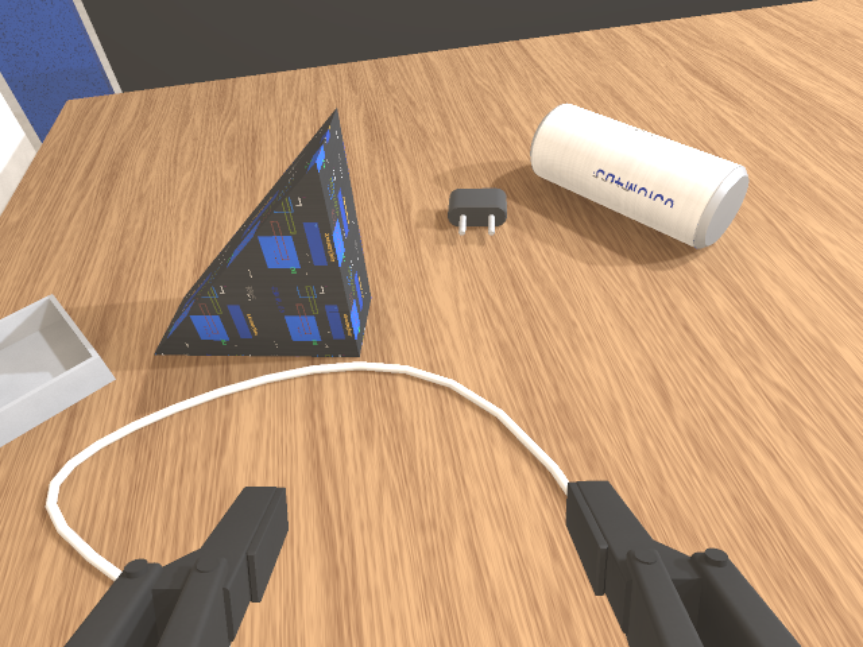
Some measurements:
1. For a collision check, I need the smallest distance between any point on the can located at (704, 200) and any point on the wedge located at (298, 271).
15 centimeters
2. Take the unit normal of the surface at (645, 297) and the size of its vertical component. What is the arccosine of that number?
0°
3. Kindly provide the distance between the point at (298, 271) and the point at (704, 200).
23 centimeters
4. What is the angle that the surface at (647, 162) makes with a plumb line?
53°
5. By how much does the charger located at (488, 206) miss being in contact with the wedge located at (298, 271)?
7 centimeters
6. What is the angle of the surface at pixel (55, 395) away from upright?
0°
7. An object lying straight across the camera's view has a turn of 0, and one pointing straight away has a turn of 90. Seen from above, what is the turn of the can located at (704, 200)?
47°
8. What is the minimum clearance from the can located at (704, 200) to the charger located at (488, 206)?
3 centimeters
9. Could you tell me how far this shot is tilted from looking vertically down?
44°
